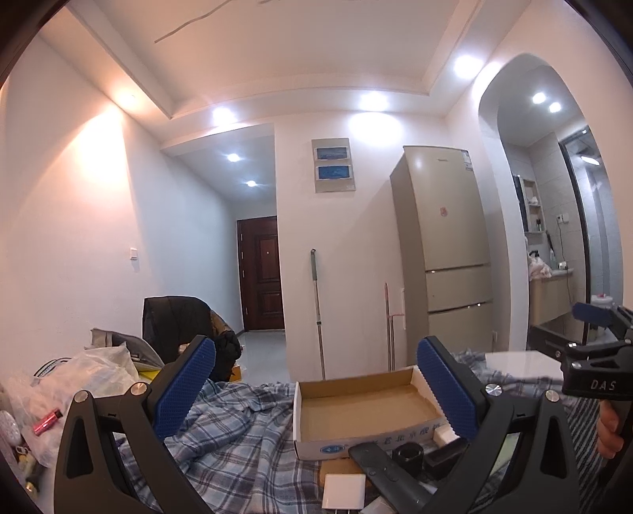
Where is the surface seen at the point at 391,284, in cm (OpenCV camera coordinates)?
(58.5, 13.9, 183.2)

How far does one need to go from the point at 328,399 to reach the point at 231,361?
4.041 ft

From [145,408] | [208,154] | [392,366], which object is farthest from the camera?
[208,154]

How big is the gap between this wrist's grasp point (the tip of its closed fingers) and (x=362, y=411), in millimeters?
335

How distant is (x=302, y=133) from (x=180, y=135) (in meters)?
1.27

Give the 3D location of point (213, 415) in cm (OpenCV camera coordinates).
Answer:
(-17.0, 24.5, 32.1)

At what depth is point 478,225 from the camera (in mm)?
1343

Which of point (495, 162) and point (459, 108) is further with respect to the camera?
point (459, 108)

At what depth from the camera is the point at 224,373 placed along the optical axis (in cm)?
141.4

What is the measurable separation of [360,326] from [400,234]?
772 millimetres

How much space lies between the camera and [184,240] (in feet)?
8.54

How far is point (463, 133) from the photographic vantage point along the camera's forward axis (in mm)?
1681

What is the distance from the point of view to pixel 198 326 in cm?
138.1

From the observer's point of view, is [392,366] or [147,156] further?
[147,156]

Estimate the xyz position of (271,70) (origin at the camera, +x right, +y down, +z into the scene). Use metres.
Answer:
(-0.365, -1.618, 1.494)

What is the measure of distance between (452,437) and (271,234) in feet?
14.85

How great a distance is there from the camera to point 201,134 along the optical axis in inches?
77.23

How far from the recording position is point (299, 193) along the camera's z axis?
1.91 meters

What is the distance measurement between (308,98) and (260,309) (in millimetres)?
3690

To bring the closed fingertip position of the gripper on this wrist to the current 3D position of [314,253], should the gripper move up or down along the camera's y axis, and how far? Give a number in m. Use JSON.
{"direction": "up", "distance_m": 0.137}

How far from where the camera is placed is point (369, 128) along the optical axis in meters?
1.92

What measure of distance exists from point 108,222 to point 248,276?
325.6cm

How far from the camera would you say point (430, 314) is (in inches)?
52.93

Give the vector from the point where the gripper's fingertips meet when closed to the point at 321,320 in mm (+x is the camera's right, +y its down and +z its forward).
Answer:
(40, 376, 1697)

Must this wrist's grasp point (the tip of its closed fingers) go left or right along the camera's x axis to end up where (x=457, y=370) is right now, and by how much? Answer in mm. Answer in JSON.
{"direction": "right", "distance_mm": 54}

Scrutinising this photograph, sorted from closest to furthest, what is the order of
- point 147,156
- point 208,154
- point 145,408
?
point 145,408 → point 147,156 → point 208,154

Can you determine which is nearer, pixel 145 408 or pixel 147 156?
pixel 145 408
